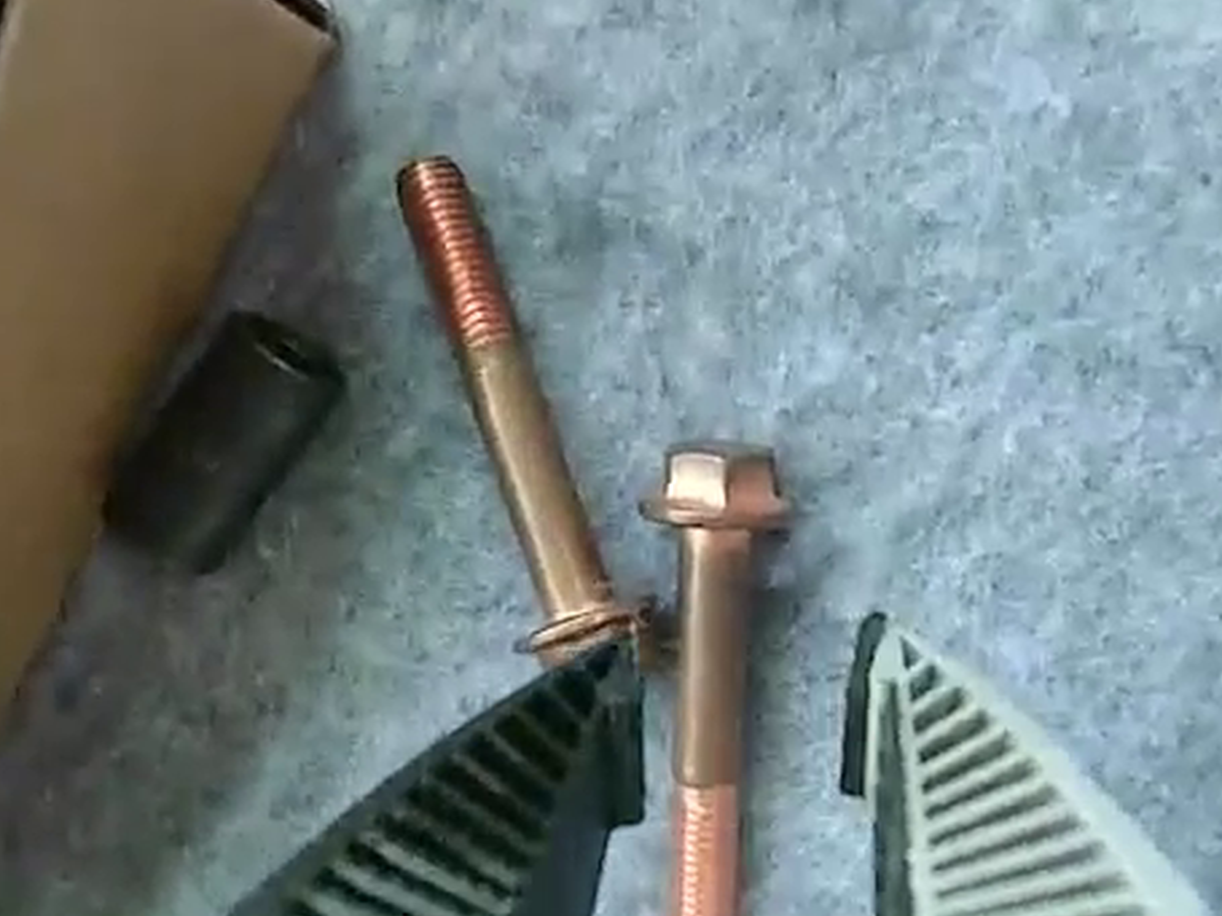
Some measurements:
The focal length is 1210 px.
Give me the width of the loose black sleeve, please.
0.018 m

What would the loose black sleeve measure tip to tip?
0.036 m

At what distance from the camera does the loose black sleeve appear?
0.158 m

